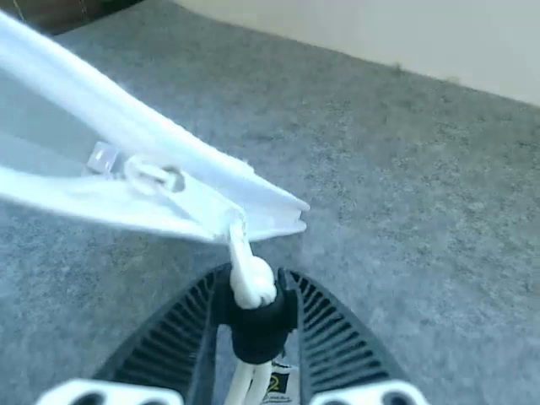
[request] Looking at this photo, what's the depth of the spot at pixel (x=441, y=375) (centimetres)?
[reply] ~19.7 cm.
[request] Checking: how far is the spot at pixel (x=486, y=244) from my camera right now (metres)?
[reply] ~0.253 m.
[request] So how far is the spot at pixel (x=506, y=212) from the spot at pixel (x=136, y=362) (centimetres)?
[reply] ~27.1 cm.
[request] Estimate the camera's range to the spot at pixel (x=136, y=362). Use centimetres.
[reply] ~8.2 cm.
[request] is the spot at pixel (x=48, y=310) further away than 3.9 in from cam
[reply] Yes.
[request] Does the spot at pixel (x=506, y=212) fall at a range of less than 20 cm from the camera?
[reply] No.
